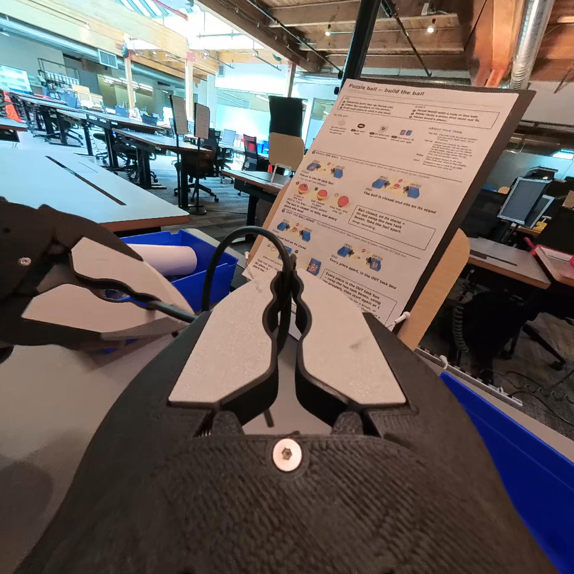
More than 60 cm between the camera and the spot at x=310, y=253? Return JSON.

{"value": false}

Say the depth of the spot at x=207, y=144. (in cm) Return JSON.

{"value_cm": 358.2}

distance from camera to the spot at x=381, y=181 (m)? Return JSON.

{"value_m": 0.402}

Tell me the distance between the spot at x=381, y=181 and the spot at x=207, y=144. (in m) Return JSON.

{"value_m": 3.960}

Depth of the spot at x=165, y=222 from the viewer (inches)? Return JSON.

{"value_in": 33.2}

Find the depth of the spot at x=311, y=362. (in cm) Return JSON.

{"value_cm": 7.5}

